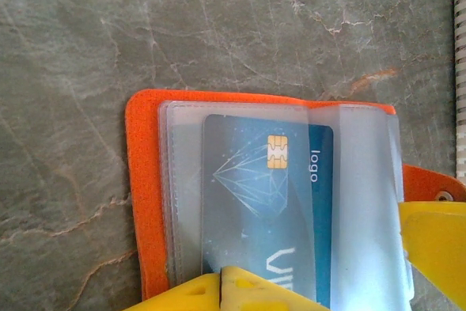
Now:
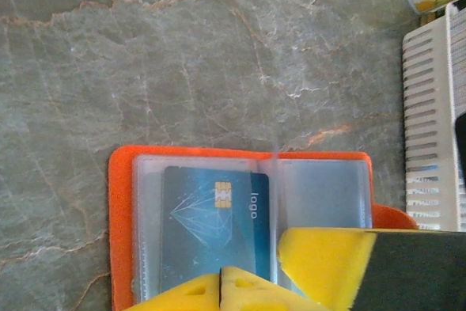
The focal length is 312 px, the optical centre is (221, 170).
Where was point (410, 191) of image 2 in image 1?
[460, 148]
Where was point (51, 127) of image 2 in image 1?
[15, 63]
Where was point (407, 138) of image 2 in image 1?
[459, 85]
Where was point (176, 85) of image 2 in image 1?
[187, 10]
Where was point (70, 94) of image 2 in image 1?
[41, 16]
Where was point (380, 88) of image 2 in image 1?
[429, 24]
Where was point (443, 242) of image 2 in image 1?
moved
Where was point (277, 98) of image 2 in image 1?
[314, 33]
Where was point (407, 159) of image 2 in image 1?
[458, 110]
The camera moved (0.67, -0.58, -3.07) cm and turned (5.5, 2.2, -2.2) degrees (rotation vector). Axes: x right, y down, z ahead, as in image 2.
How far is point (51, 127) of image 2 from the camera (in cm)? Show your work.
In image 1: (15, 63)
Lens distortion: small
With the camera's turn undone = (15, 63) rotated by (-5.5, -2.2, 2.2) degrees = (7, 85)
Parallax in x = 7 − 51 = -44 px
Pixels from centre = 7 − 221 = -214 px
Depth = (focal length × move right − pixels from centre × move ahead) / parallax = (312 × 0.67 − (-214) × (-3.07)) / (-44) = (209.04 − 656.98) / (-44) = -447.94 / (-44) = 10.2 cm
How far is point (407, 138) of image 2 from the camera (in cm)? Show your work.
In image 1: (459, 85)
Lens distortion: small
With the camera's turn undone = (459, 85) rotated by (-5.5, -2.2, 2.2) degrees = (439, 127)
Parallax in x = 439 − 407 = 32 px
Pixels from centre = 439 − 221 = 218 px
Depth = (focal length × move right − pixels from centre × move ahead) / parallax = (312 × 0.67 − 218 × (-3.07)) / 32 = (209.04 − (-669.26)) / 32 = 878.3 / 32 = 27.4 cm
